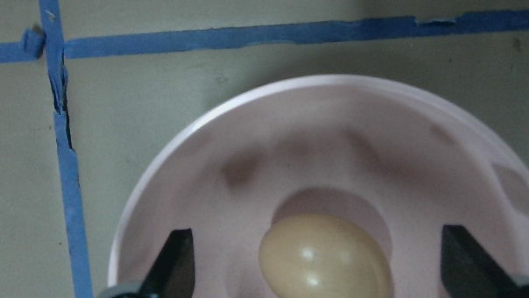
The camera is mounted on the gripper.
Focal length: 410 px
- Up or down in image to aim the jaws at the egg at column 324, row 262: down
